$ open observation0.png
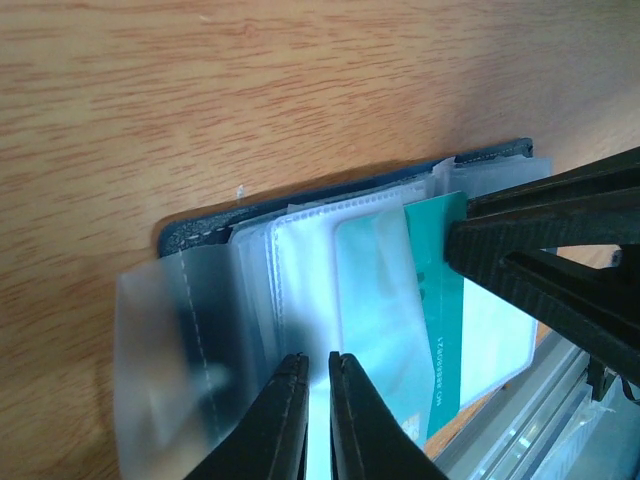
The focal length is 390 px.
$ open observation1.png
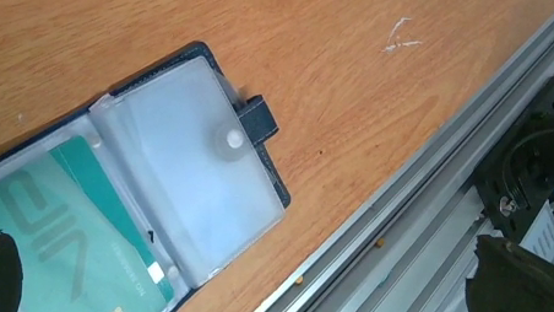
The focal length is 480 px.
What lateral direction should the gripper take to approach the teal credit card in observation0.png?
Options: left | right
right
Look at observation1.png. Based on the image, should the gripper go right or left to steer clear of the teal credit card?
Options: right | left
right
